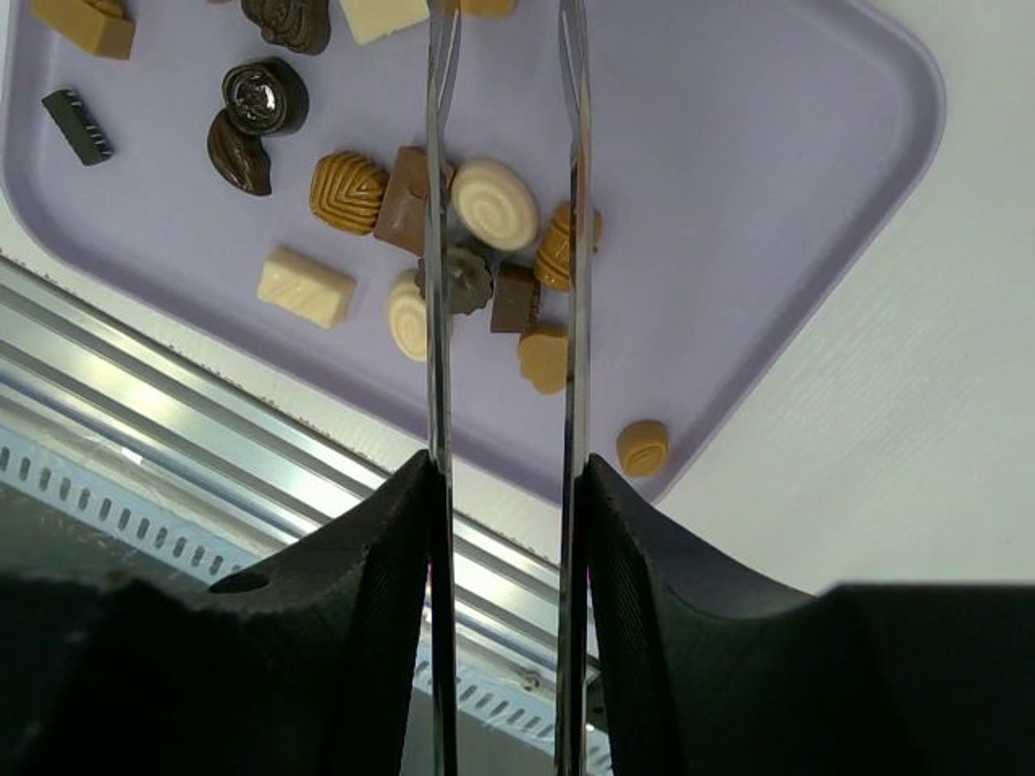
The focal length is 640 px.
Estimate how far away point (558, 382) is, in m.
0.260
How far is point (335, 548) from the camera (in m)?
0.091
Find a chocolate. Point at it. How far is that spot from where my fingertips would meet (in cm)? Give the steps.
Where the fingertips would meet: pixel (507, 464), depth ≈ 14.9 cm
Chocolate: pixel (264, 92), depth ≈ 22.3 cm
Forward = object depth − fingertip depth = 22.3 − 14.9 = 7.4 cm
Right of the fingertips ≈ -8.8 cm
Down from the fingertips ≈ -12.3 cm
Distance = √(forward² + right² + down²) = √(7.4² + (-8.8)² + (-12.3)²) = 16.8 cm
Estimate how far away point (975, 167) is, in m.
0.224
